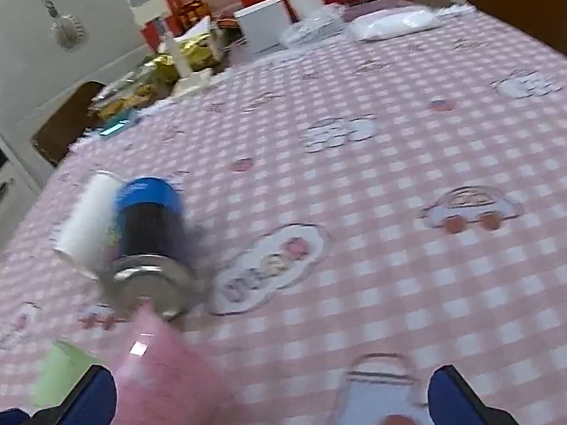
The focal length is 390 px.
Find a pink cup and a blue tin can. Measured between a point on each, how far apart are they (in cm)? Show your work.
Pink cup: at (171, 391), depth: about 18.3 cm
Blue tin can: at (150, 266), depth: about 24.3 cm
Offset across the image: about 6.7 cm
Depth offset = 24.3 - 18.3 = 6.0 cm
Distance = sqrt(offset across the image^2 + depth offset^2) = sqrt(6.7^2 + 6.0^2) = 9.0 cm
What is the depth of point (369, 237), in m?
0.26
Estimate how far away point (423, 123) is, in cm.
33.0
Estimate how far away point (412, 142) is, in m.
0.32
